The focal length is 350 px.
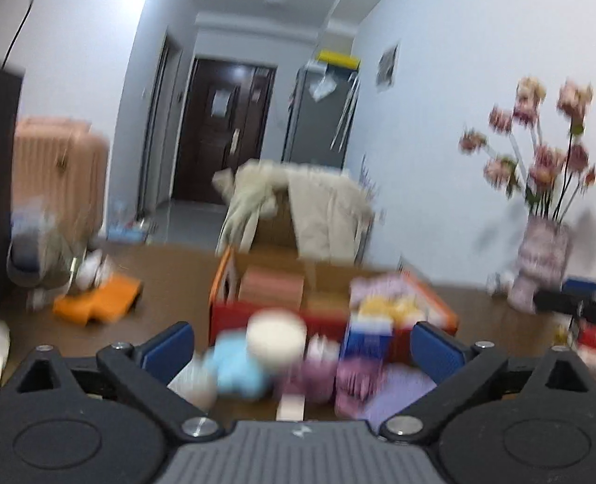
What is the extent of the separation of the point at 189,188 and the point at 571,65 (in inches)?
186.12

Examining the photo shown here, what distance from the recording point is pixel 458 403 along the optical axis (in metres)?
0.065

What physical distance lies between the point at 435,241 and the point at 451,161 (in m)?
0.355

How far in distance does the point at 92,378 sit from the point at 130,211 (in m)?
3.587

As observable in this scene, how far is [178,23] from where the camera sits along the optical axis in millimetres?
3271

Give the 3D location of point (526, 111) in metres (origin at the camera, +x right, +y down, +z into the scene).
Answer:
(0.491, -0.282, 0.598)

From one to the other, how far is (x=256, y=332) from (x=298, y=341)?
0.042 m

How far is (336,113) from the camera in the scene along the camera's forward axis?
3050mm

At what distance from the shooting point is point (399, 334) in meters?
0.416

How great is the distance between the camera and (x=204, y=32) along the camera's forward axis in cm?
417.5

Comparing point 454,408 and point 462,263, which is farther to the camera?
point 462,263

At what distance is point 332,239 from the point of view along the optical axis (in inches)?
50.16

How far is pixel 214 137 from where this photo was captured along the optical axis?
4662 millimetres

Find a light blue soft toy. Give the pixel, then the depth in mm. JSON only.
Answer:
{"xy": [240, 372], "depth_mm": 334}

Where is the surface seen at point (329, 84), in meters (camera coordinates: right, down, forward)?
(0.285, -1.438, 2.967)

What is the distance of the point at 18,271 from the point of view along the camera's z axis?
1.449 feet

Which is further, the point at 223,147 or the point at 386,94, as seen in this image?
the point at 223,147

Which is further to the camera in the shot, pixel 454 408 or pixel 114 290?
pixel 114 290
